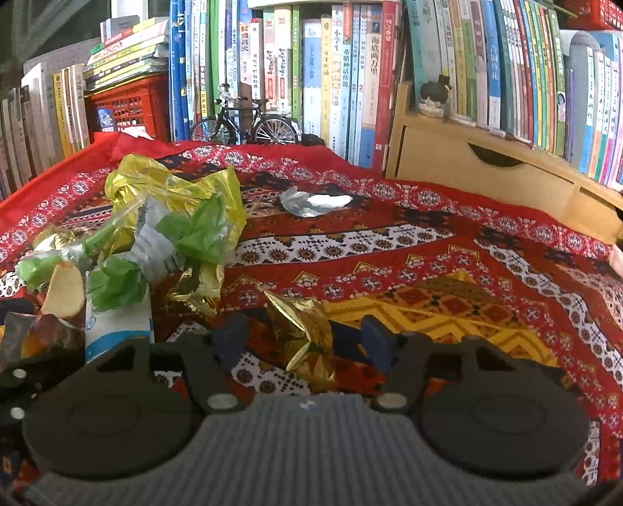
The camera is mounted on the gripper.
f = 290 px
Question: Estimate the distance that separates the point at (302, 311) and the point at (540, 262). Report lengths in meters. Digits only.
Answer: 0.25

Question: Say whether the point at (540, 262) is located less than 0.44 m from the camera that shot this. Reply YES or NO.
Answer: YES.

Question: Along the viewing direction, how far away is the point at (528, 235)? Report lengths in meters. Digits only.
Answer: 0.27

Question: depth of the point at (204, 50) relative to the point at (509, 99), how much more
Report lengths in meters. Digits only.
Answer: 0.06

Question: need distance the point at (539, 195) to the point at (204, 50)
Report lengths in meters. Digits only.
Answer: 0.50

Question: Let me know the depth of the point at (539, 195). Report lengths in meters. Digits only.
Answer: 0.27

